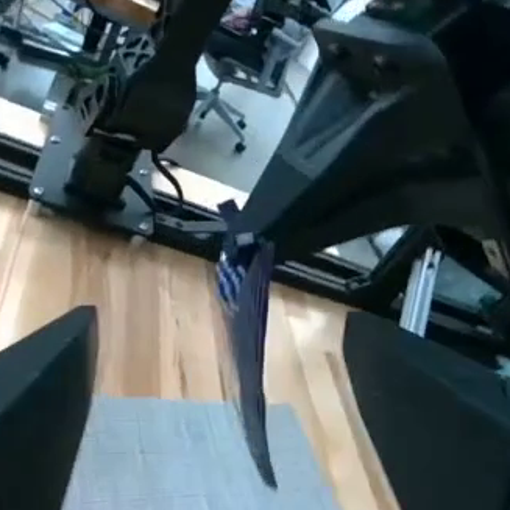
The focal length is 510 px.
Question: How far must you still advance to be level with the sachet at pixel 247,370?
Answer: Close to 1.0 inches.

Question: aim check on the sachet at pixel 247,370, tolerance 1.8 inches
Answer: yes

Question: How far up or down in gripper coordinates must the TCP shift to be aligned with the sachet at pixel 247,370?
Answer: Shift 1.0 inches down.

